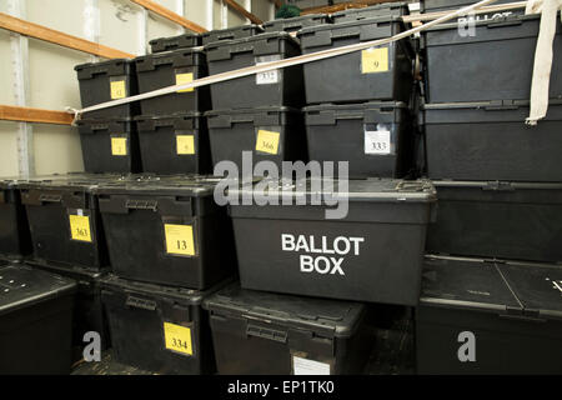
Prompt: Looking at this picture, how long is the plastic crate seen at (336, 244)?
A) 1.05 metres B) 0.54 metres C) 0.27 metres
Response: B

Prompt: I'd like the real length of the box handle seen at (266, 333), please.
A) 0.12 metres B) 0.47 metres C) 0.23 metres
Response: A

